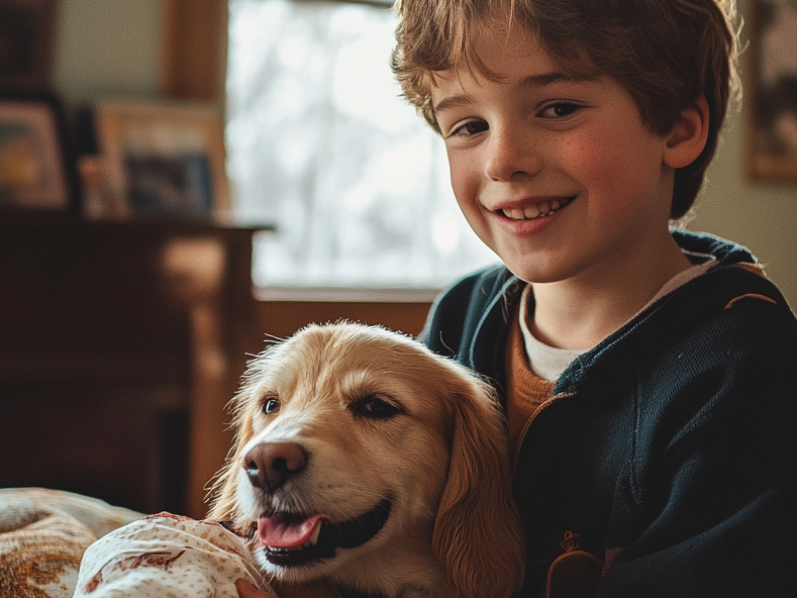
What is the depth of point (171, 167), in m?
2.588
